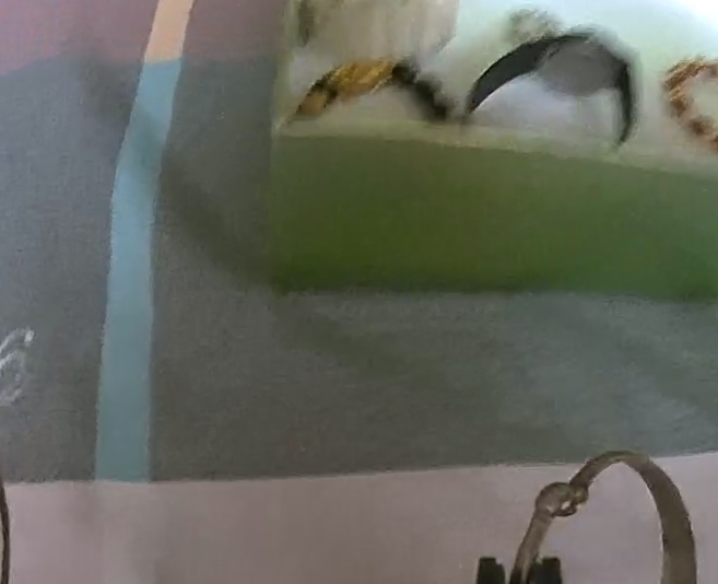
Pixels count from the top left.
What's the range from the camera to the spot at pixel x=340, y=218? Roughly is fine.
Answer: Approximately 168 mm.
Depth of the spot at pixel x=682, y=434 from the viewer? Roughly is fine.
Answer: Approximately 190 mm.
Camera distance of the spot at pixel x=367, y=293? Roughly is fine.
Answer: Approximately 202 mm.
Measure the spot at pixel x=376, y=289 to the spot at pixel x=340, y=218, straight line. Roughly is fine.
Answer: Approximately 40 mm.
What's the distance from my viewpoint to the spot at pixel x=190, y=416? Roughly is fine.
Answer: Approximately 178 mm.
